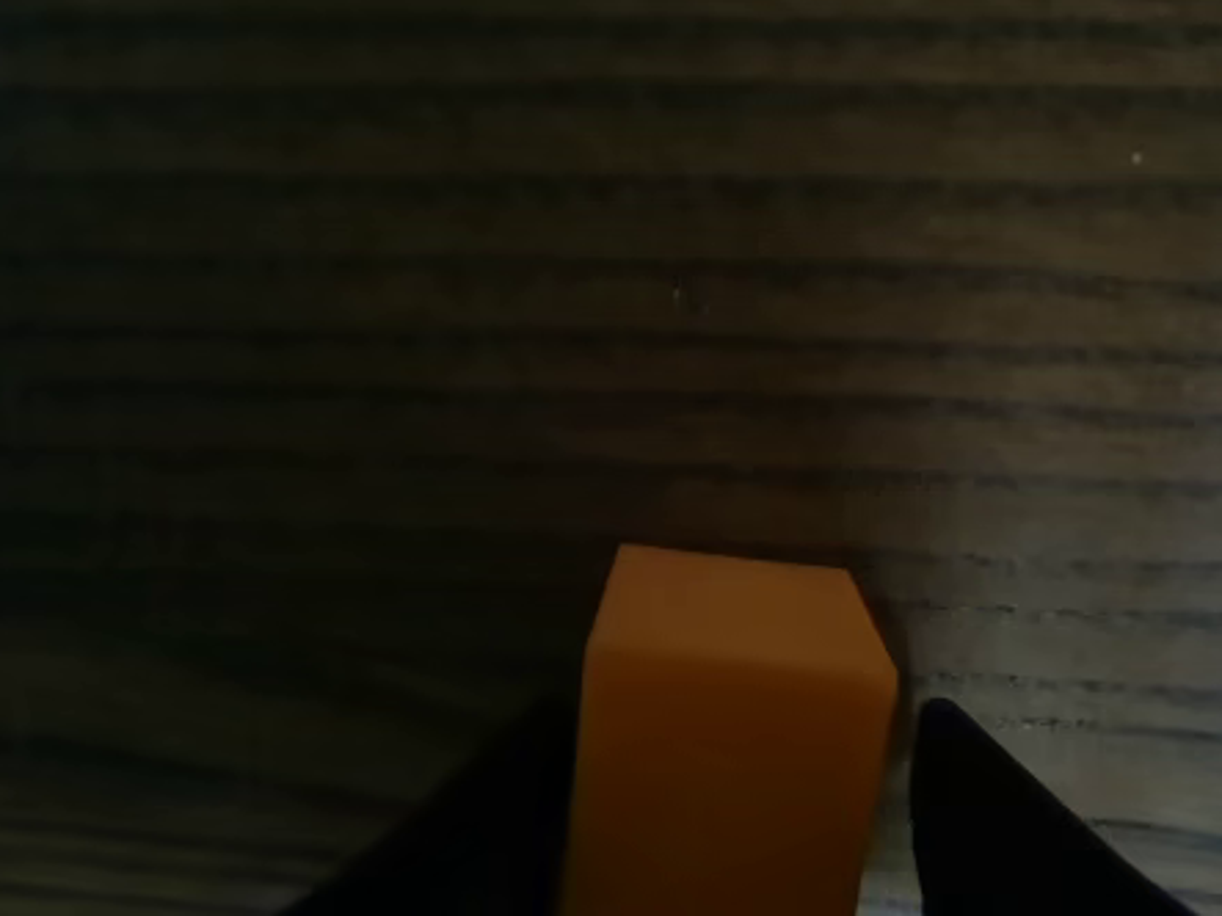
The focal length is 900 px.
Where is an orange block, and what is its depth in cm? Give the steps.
Pixel: (737, 682)
Endpoints: (579, 728), (884, 757)
Size in the image = √((884 - 579)² + (757 - 728)²) = 306 px
True size ≈ 2.6 cm
Distance from the camera = focal length × true size / size in the image = 900 × 2.6 / 306 = 7.6 cm
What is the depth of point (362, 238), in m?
0.097
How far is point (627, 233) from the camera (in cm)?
9.7
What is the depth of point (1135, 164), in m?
0.099
